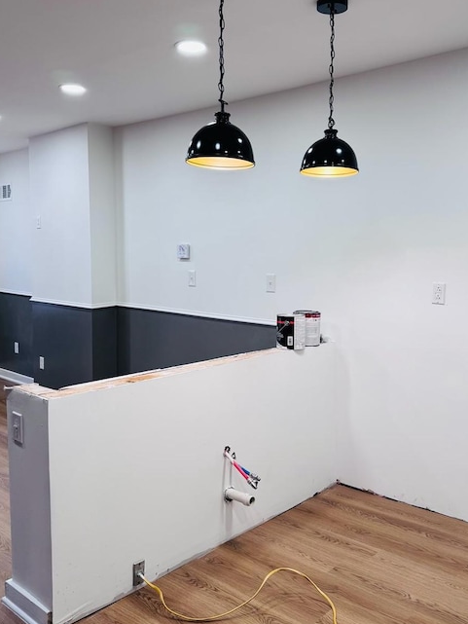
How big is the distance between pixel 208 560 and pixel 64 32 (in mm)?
2584

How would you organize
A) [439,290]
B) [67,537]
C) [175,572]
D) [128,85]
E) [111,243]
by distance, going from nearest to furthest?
[67,537]
[175,572]
[439,290]
[128,85]
[111,243]

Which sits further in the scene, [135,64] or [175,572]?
[135,64]

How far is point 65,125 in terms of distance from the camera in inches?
187

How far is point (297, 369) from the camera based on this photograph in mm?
3201

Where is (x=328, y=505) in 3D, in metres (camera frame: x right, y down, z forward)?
(0.54, 1.11, 3.24)

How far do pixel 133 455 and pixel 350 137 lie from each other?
86.7 inches

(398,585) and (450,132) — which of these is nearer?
(398,585)

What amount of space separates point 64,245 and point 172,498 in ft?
10.1

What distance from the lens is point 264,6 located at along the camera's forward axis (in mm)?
2395

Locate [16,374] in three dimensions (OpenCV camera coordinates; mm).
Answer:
(-2383, 680, 6312)

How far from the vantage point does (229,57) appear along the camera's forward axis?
3028 mm

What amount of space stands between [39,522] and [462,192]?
2.49 metres

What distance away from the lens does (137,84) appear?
139 inches

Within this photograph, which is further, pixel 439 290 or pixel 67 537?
pixel 439 290

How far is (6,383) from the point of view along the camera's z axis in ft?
20.5

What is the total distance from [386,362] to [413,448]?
0.50 meters

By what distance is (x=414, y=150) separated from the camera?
3.07m

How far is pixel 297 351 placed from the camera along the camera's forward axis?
10.5 ft

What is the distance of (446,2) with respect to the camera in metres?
2.33

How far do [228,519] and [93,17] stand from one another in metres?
2.43

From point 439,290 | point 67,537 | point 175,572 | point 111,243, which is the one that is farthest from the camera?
point 111,243

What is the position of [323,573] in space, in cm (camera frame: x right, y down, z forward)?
(40, 116, 253)
